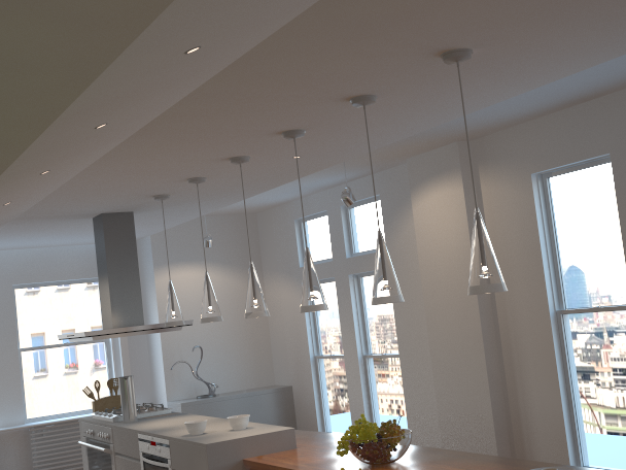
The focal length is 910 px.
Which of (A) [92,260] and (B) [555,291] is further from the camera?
(A) [92,260]

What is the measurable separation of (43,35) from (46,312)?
8223 mm

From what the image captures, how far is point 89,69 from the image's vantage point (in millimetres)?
2471

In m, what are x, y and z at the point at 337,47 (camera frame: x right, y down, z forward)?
(0.09, -0.71, 3.48)

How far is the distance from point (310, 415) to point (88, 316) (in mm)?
2719

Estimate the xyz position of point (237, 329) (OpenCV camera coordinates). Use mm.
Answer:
(-853, 1061, 10262)

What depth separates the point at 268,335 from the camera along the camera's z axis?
34.3ft

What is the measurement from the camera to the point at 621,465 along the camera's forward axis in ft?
20.1

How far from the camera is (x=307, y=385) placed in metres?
9.73

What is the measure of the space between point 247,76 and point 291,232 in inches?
241

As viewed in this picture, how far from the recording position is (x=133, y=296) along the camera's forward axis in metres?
7.55

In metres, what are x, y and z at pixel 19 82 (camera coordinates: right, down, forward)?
(-0.82, -0.42, 2.52)

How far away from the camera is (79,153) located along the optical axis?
4.38m

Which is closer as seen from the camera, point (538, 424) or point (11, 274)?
point (538, 424)

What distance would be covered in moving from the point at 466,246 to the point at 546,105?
1.43 meters

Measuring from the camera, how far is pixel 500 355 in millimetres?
7003

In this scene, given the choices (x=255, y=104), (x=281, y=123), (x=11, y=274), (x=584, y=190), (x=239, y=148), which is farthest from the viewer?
(x=11, y=274)

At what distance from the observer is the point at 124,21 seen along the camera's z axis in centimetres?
212

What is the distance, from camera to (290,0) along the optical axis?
2.69 m

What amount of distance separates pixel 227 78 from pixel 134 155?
61.8 inches

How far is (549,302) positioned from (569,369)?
490 mm

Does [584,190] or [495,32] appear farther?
[584,190]

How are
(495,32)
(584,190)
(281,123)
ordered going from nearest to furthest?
(495,32) < (281,123) < (584,190)
